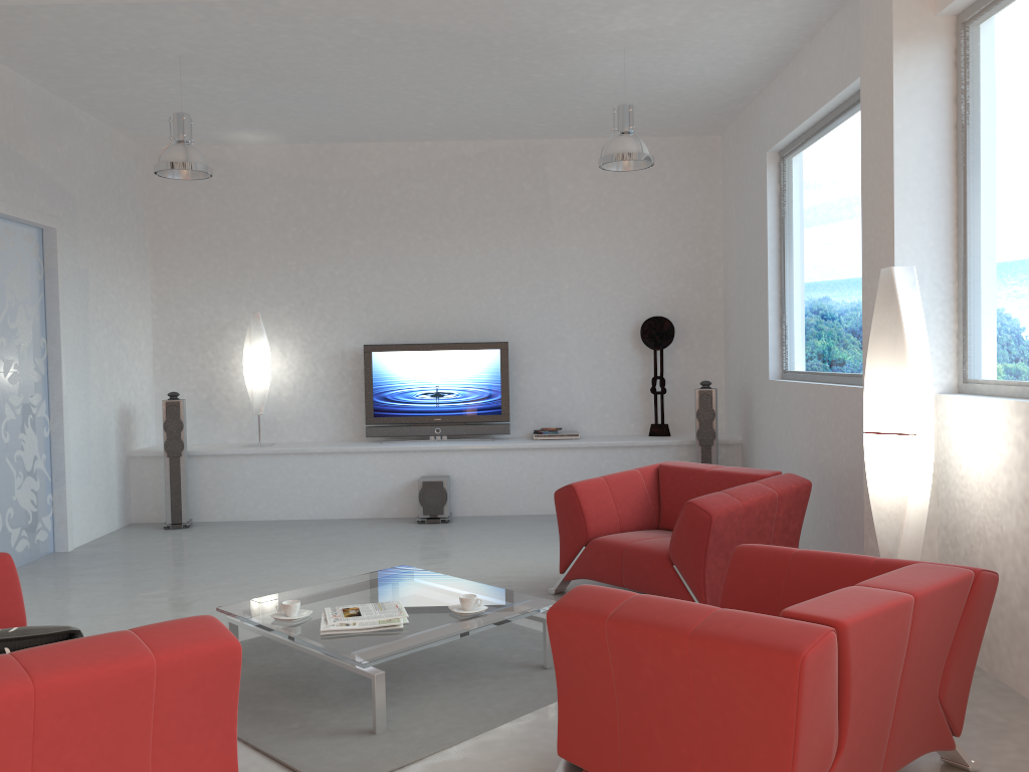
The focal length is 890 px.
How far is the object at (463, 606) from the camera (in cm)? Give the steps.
Endpoints: (448, 607), (487, 607)
Physical size ≈ 17.5 cm
Size in pixels = 487 - 448 = 39 px
Depth = focal length × physical size / size in pixels = 890 × 17.5 / 39 = 399.4 cm
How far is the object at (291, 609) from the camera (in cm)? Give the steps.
Endpoints: (272, 614), (311, 613)
Physical size ≈ 17.3 cm
Size in pixels = √((311 - 272)² + (614 - 613)²) = 39 px
Depth = focal length × physical size / size in pixels = 890 × 17.3 / 39 = 394.8 cm
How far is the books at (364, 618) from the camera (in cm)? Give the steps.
Endpoints: (320, 622), (408, 615)
Physical size ≈ 38.0 cm
Size in pixels = √((408 - 320)² + (622 - 615)²) = 88 px
Depth = focal length × physical size / size in pixels = 890 × 38.0 / 88 = 384.3 cm
